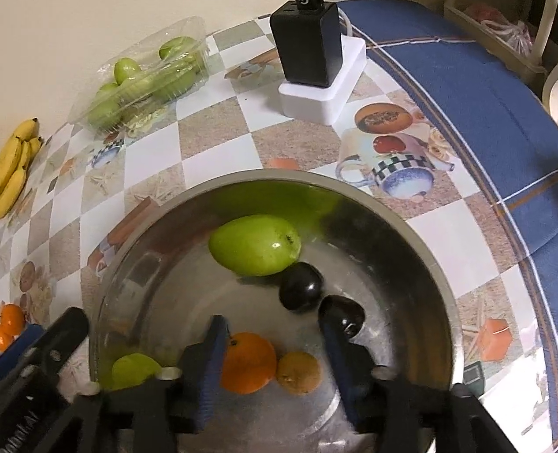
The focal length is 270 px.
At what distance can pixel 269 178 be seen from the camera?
6.48 inches

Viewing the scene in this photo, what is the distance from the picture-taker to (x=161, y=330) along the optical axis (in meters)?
0.17

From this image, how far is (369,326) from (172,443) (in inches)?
5.15

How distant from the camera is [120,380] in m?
0.13

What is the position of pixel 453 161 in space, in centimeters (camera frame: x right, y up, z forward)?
(13.8, 5.5, 17.9)

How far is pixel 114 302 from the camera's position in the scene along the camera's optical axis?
16.2 centimetres

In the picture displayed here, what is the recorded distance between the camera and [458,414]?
0.05m

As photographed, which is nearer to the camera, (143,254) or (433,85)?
(143,254)

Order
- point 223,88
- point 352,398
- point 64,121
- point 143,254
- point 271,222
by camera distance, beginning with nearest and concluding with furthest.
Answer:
point 352,398
point 271,222
point 143,254
point 223,88
point 64,121

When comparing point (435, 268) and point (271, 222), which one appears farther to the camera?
point (271, 222)

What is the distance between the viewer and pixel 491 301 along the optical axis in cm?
13.4

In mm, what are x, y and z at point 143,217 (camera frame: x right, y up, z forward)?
(-117, 10, 215)

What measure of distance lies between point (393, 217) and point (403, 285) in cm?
3.9

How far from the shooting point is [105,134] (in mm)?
287

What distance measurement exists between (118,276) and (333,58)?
22.5cm

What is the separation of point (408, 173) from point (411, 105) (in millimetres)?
81

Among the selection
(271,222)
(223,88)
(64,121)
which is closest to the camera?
(271,222)

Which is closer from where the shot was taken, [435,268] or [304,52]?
[435,268]

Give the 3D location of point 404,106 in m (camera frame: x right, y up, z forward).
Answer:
(0.114, 0.112, 0.210)

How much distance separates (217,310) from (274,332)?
0.04 metres

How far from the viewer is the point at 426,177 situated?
17.9 cm

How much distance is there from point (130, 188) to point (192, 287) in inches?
5.03

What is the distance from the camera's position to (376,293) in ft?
0.50
